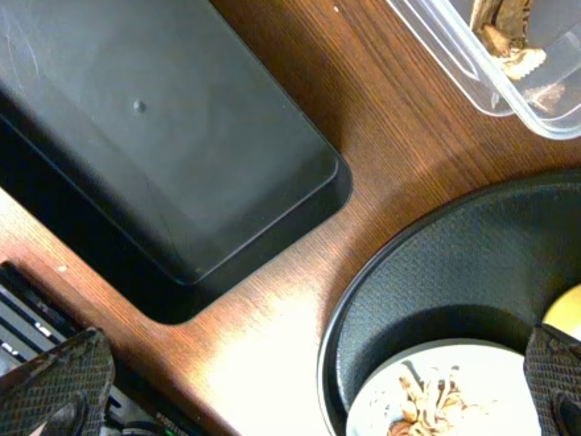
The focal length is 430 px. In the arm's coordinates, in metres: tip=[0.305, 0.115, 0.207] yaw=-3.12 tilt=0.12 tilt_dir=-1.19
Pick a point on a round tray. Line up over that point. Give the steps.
Round tray: at (469, 275)
Going straight down, the gripper lands at: (334, 144)
Offset right in the image ≈ 0.107 m
Offset up in the image ≈ -0.102 m
Image right, in the arm's axes = (cos(yaw), sin(yaw)) = (cos(-3.12), sin(-3.12)) = (-1.000, -0.022)
Image up, in the arm's axes = (-sin(yaw), cos(yaw)) = (0.022, -1.000)
Move = offset right × image right + offset up × image up = 0.107 × (-1.000, -0.022) + (-0.102) × (0.022, -1.000) = (-0.109, 0.100) m
New position = tip + move = (0.305, 0.115) + (-0.109, 0.100) = (0.196, 0.215) m
Distance to move = √((-0.109)² + 0.100²) = 0.148 m
Lined up already (within 0.02 m)? 0.148 ≥ 0.02, so no
